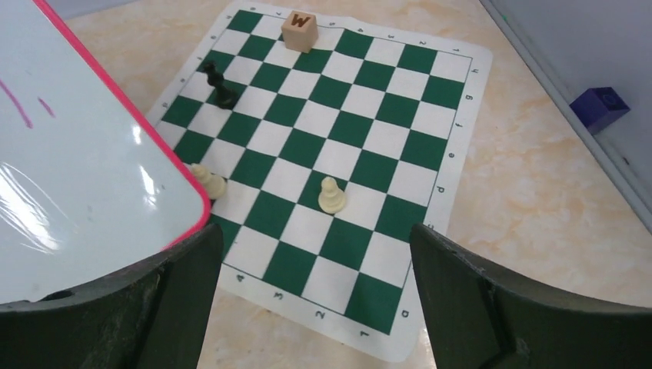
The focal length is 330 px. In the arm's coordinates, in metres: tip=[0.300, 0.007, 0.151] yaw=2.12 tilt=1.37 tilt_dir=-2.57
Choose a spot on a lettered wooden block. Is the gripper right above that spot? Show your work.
Lettered wooden block: at (300, 32)
Where the gripper would land: (338, 293)
Gap right in the image: about -0.033 m
Gap up in the image: about 0.269 m
Image right, in the arm's axes = (cos(yaw), sin(yaw)) = (cos(2.12), sin(2.12)) = (-0.522, 0.853)
Image up, in the arm's axes = (-sin(yaw), cos(yaw)) = (-0.853, -0.522)
Move = gap right * image right + gap up * image up = -0.033 * (-0.522, 0.853) + 0.269 * (-0.853, -0.522) = (-0.212, -0.169) m
Target = tip + move = (0.300, 0.007) + (-0.212, -0.169) = (0.088, -0.162) m
Distance to move = sqrt((-0.212)^2 + (-0.169)^2) = 0.271 m
Lined up (within 0.02 m)? 0.271 >= 0.02, so no
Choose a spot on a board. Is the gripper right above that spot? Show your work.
Board: at (354, 111)
Where the gripper would land: (338, 293)
Gap right in the image: about 0.020 m
Gap up in the image: about 0.179 m
Image right, in the arm's axes = (cos(yaw), sin(yaw)) = (cos(2.12), sin(2.12)) = (-0.522, 0.853)
Image up, in the arm's axes = (-sin(yaw), cos(yaw)) = (-0.853, -0.522)
Move = gap right * image right + gap up * image up = 0.020 * (-0.522, 0.853) + 0.179 * (-0.853, -0.522) = (-0.163, -0.076) m
Target = tip + move = (0.300, 0.007) + (-0.163, -0.076) = (0.137, -0.069) m
Distance to move = sqrt((-0.163)^2 + (-0.076)^2) = 0.180 m
Lined up (within 0.02 m)? 0.180 >= 0.02, so no
